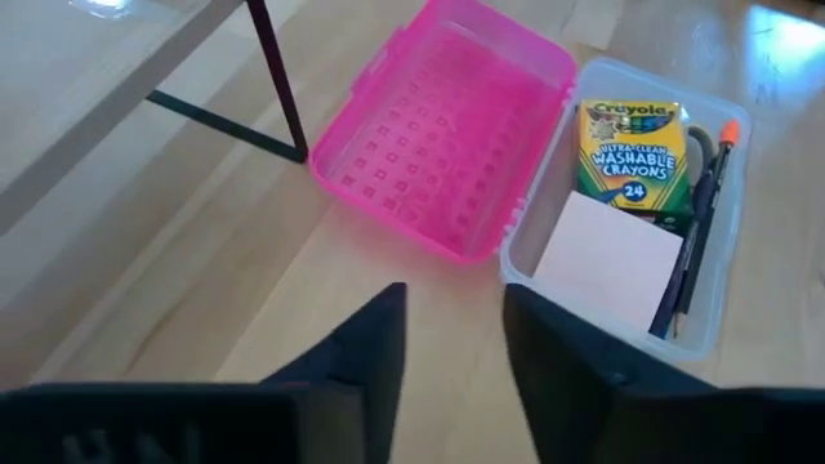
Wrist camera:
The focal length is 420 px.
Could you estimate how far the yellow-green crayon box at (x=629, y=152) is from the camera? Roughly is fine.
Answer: 12in
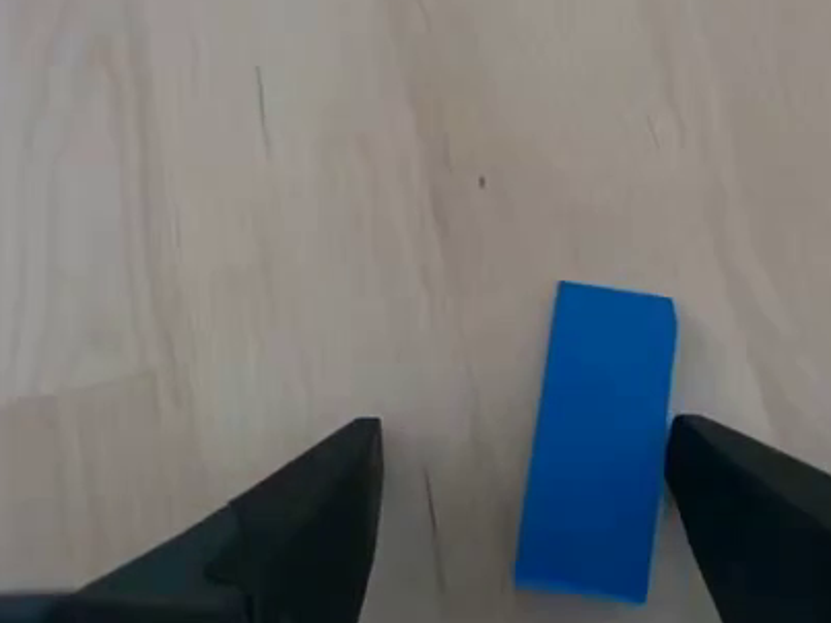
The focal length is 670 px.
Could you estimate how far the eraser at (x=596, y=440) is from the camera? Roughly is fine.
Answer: 4in
